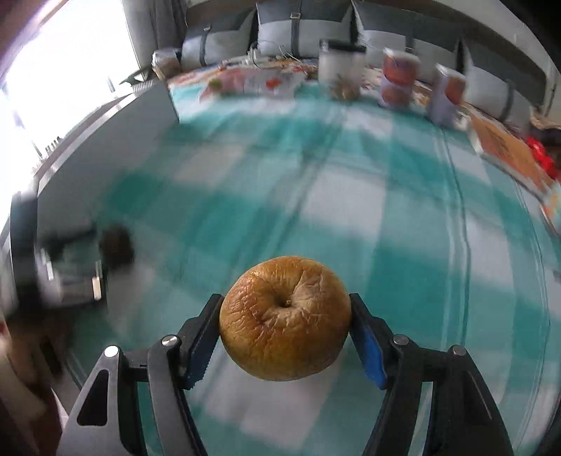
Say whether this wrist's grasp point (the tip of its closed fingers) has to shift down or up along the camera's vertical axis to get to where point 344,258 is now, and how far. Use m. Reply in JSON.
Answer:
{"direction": "up", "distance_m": 0.023}

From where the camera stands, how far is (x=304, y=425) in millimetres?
101

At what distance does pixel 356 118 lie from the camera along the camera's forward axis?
28.1 centimetres

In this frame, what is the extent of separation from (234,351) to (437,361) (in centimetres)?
8.4

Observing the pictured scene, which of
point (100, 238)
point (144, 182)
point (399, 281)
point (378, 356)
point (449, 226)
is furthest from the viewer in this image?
point (144, 182)

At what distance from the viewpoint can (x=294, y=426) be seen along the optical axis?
3.97 inches

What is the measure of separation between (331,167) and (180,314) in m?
0.201

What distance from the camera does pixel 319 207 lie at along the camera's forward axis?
0.189 m

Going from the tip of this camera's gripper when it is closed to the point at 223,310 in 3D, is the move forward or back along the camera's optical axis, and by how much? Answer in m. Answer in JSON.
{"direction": "back", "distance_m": 0.037}

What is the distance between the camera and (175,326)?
5.55 inches

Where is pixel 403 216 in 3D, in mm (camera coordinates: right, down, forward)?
(111, -22, 178)

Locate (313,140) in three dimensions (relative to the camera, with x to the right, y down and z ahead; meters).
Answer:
(0.037, -0.125, 0.248)

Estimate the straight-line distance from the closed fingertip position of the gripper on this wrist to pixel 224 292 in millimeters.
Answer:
51

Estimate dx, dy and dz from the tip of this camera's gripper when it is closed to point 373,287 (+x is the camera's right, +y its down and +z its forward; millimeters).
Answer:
(65, -2, 18)

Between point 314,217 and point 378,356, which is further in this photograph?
point 314,217

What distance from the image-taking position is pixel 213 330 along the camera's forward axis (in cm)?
8.8

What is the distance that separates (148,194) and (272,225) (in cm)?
16.7

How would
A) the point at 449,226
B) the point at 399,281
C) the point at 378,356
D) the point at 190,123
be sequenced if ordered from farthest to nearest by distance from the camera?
the point at 190,123 > the point at 449,226 > the point at 399,281 > the point at 378,356

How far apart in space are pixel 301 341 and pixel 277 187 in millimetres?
157

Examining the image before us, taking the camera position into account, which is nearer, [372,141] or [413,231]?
[413,231]

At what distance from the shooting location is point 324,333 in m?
0.081

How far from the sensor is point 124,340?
13.3 centimetres

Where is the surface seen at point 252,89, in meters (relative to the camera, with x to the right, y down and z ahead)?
(-0.059, -0.291, 0.340)

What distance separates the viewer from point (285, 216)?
7.35 inches

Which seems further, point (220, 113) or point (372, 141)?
point (220, 113)

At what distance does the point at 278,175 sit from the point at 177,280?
140mm
